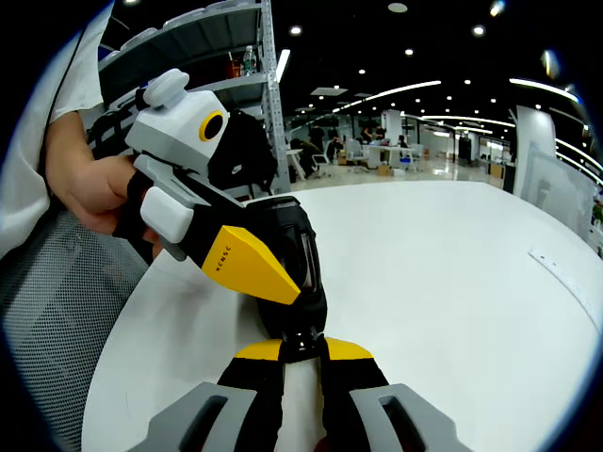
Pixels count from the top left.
From where the camera is, is pixel (237, 268) the more distant one compared to pixel (417, 311)? Reply YES or NO.

NO

Say which is nearer to the lens: pixel (389, 103) or pixel (447, 213). Reply in plain English.

Pixel (447, 213) is closer.

Compute the depth of pixel (418, 159) in camera coordinates. (Unit: mm) Reply in plain English.

Roughly 4147 millimeters from the viewpoint.

In this picture, how far from the camera is pixel (169, 341) (mm)? Reply in plain English.

The camera is 134 millimeters from pixel (169, 341).

